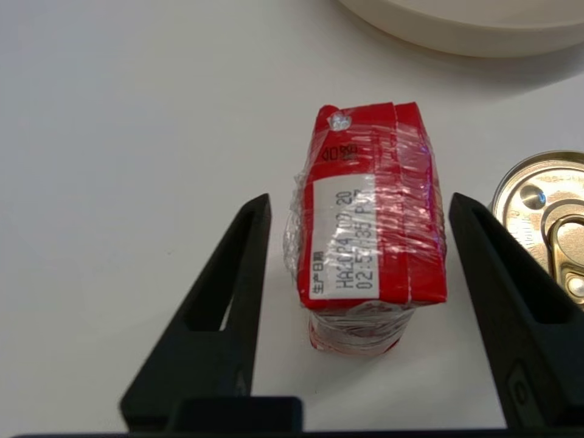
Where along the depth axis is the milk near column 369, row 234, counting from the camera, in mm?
76 mm
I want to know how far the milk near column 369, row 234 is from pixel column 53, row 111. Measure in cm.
19.5 cm
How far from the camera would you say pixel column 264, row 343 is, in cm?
15.4 cm
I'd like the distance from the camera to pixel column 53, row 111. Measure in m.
0.208 m
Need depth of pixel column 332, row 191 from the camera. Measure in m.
0.081 m
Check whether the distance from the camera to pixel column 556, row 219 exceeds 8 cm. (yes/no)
Yes
